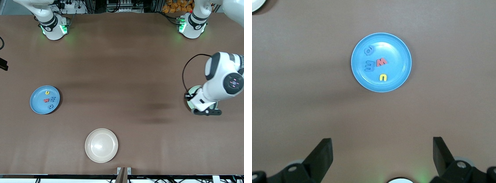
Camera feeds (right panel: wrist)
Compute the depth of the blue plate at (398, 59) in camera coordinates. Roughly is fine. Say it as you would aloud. Five hundred seventy-nine millimetres.
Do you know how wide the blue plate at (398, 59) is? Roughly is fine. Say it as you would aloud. One hundred ninety-eight millimetres.
